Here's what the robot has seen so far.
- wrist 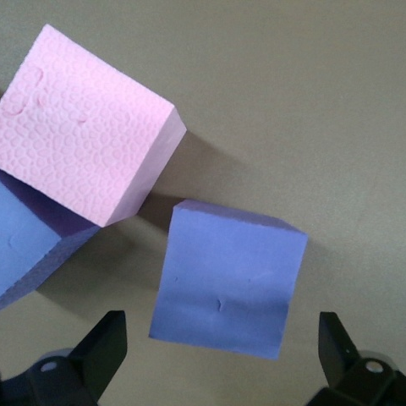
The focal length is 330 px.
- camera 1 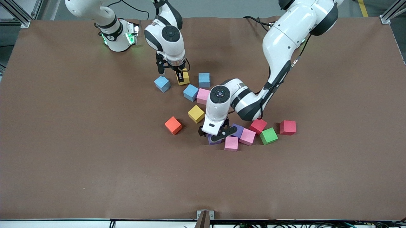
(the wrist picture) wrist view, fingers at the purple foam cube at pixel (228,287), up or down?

up

